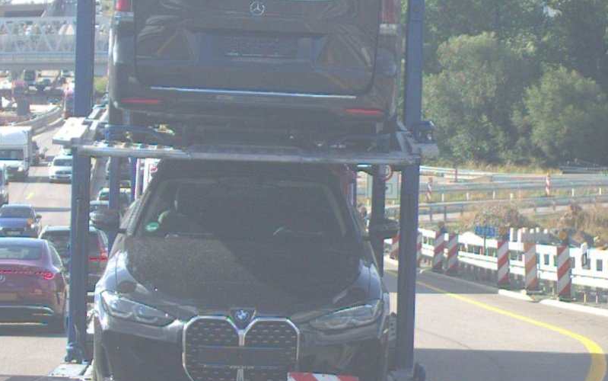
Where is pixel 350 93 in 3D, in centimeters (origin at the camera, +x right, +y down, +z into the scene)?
(28, -59, 1594)

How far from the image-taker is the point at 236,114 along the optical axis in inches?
630

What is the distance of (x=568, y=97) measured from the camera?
53.4 feet

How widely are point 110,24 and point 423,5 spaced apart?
142 inches

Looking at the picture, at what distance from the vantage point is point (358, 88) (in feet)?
52.3

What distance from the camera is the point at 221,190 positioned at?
56.5 feet

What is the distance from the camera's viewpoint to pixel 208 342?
50.1 ft

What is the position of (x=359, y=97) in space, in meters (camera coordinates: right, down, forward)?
(0.34, -0.56, 15.97)

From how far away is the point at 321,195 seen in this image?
17360mm

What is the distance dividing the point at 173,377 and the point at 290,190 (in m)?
2.18

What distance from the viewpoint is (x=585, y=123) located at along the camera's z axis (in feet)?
53.1

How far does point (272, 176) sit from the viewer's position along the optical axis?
16362mm

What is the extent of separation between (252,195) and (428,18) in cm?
193

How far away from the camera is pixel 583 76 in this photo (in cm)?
1631

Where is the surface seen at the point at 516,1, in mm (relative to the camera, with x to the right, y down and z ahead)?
(1318, -1160, 16279)
